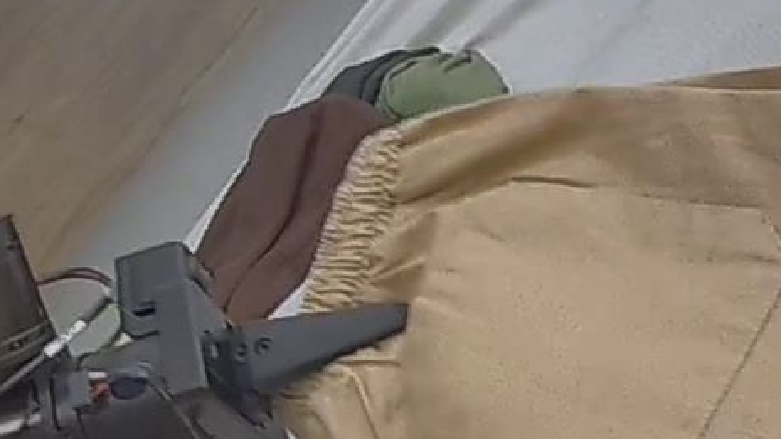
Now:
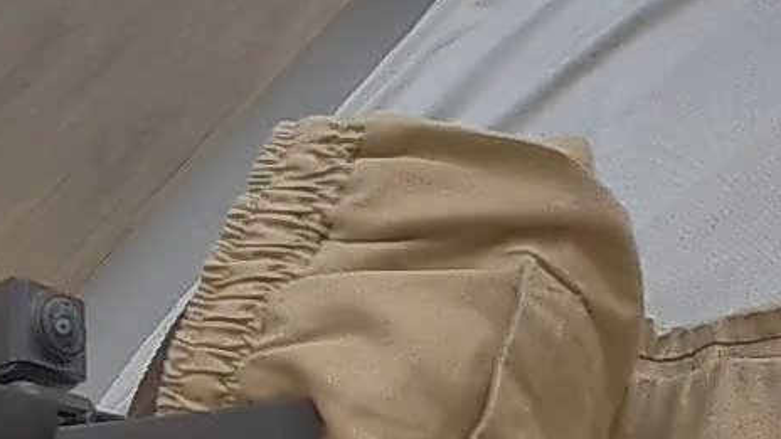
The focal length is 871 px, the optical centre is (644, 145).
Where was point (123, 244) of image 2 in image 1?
[172, 127]
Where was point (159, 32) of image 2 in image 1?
out of view
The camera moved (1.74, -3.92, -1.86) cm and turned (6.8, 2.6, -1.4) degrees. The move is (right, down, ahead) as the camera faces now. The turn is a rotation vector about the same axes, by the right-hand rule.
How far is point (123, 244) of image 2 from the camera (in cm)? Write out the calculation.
Match in image 1: (172, 127)
Lens distortion: too large to triangulate
Depth ≈ 94.2 cm
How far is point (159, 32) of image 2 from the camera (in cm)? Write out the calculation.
Match in image 1: out of view, so can't triangulate
Depth ≈ 102.0 cm
